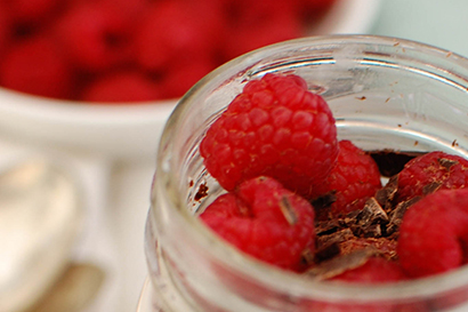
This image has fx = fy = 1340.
> The chocolate chunk @ column 393, row 160 is how far from the camera? Use a full sentence.
The chocolate chunk @ column 393, row 160 has a depth from the camera of 27.1 cm.
> What's the z-distance of the dark chocolate shaving @ column 339, row 264 from the camera? Use a full sentence.
In this image, the depth of the dark chocolate shaving @ column 339, row 264 is roughly 22.7 cm.
> Under 12 cm from the camera, the fresh red raspberry @ column 273, row 136? Return a boolean.
False
> Are the camera and the surface at column 355, row 308 less than 52 cm apart? Return a boolean.
True
